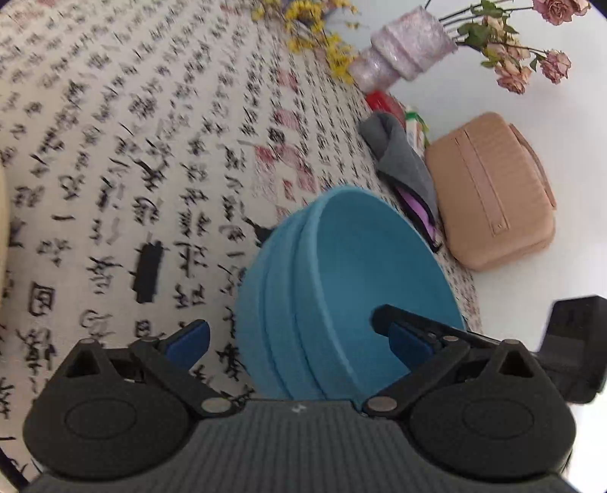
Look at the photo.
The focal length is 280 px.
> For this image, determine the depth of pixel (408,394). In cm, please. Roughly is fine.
6
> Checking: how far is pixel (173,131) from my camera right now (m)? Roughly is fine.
0.21
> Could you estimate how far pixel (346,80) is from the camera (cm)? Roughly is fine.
46
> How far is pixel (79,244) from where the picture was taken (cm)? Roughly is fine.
14
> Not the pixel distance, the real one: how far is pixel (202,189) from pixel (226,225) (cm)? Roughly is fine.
3
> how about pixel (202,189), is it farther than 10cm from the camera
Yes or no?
Yes
